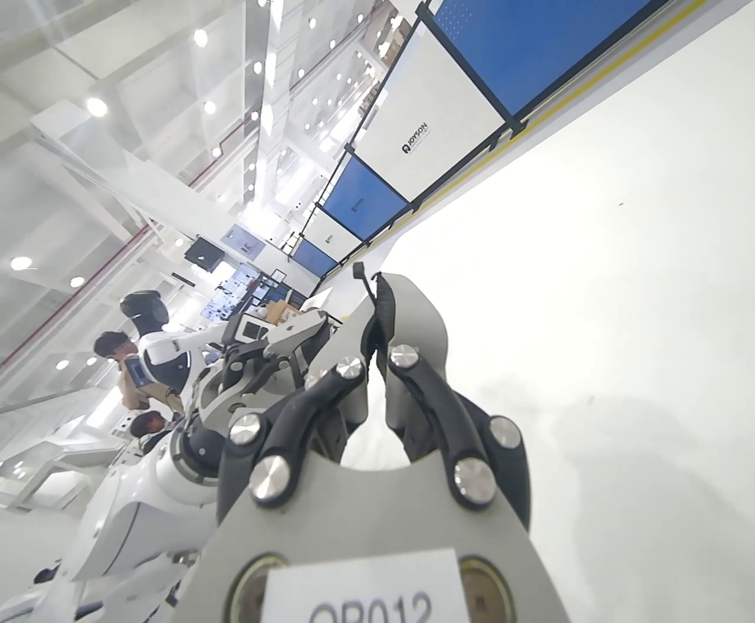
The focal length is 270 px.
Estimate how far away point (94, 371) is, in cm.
501.8
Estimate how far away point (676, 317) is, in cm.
15.8
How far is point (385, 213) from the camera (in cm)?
347.8
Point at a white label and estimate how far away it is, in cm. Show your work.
Location: (417, 587)
Endpoints: (266, 585), (462, 585)
Apparent size = 462 - 266 = 196 px
Actual size ~ 3.3 cm
Distance from the camera = focal length * actual size / apparent size = 270 * 3.3 / 196 = 4.5 cm
